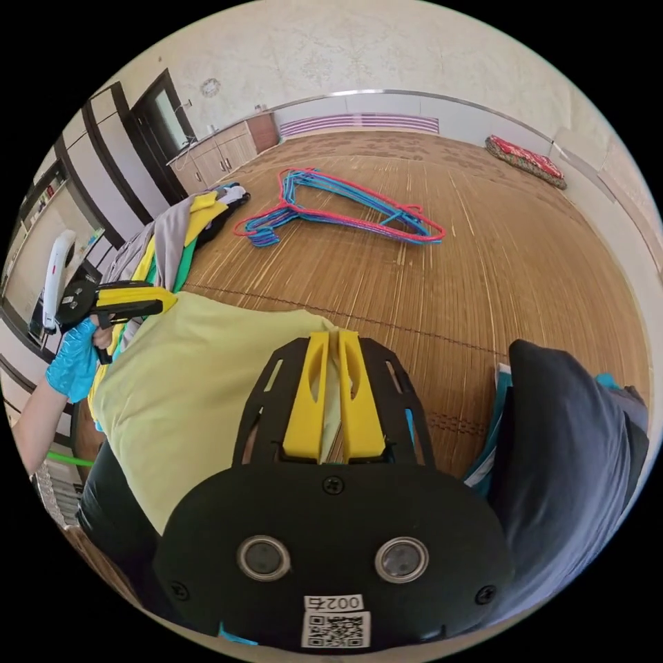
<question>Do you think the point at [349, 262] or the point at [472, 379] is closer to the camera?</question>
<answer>the point at [472, 379]</answer>
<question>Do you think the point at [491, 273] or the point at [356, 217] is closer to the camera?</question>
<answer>the point at [491, 273]</answer>
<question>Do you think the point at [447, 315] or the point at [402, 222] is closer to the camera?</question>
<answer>the point at [447, 315]</answer>
